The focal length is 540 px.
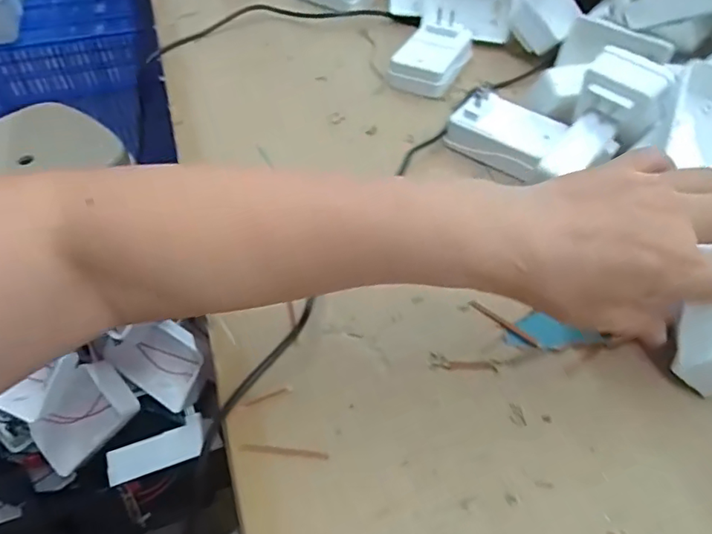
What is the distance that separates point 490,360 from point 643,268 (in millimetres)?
115

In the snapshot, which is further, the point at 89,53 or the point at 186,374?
the point at 89,53

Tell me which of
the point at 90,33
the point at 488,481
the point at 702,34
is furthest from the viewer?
the point at 90,33

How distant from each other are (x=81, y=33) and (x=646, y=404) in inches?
62.21

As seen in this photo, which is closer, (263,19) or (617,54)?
(617,54)

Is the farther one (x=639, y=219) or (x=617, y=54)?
(x=617, y=54)

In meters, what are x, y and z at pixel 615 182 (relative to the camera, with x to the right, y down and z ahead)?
(0.123, -0.040, 0.257)

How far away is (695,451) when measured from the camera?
288 millimetres

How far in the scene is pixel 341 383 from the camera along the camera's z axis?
313 mm

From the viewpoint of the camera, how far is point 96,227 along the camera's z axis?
0.221 meters

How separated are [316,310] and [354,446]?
87 millimetres

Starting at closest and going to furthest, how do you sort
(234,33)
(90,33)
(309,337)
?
(309,337), (234,33), (90,33)

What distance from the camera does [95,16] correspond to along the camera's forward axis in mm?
1422

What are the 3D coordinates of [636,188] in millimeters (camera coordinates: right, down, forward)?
(132, -37, 254)

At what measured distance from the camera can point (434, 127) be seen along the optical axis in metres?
0.460

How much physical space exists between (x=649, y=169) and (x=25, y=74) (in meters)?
1.742

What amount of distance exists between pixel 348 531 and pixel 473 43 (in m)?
0.472

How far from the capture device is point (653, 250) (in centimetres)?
23.6

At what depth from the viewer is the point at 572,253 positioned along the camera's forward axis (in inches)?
9.33

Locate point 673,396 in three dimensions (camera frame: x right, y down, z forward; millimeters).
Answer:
(181, 74, 308)

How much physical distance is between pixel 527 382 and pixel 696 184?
136 millimetres

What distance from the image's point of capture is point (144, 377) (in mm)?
460

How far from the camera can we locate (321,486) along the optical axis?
27.7 centimetres
